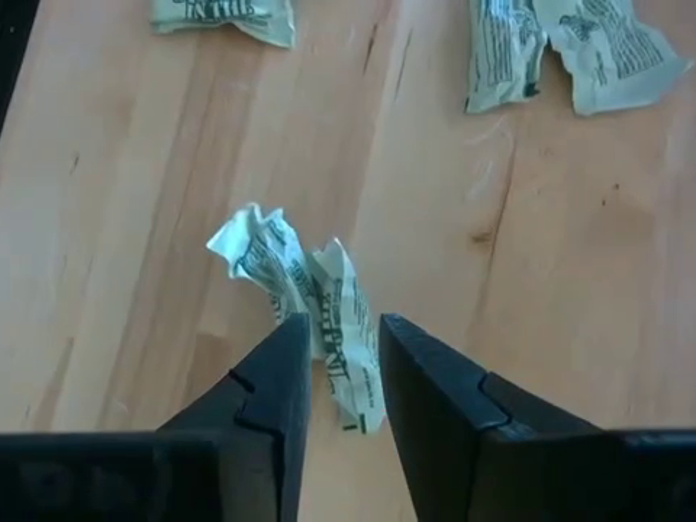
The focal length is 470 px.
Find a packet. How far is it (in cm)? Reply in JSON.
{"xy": [509, 38], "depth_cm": 14.7}
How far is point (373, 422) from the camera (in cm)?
13.9
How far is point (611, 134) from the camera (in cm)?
14.8
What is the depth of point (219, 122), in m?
0.17
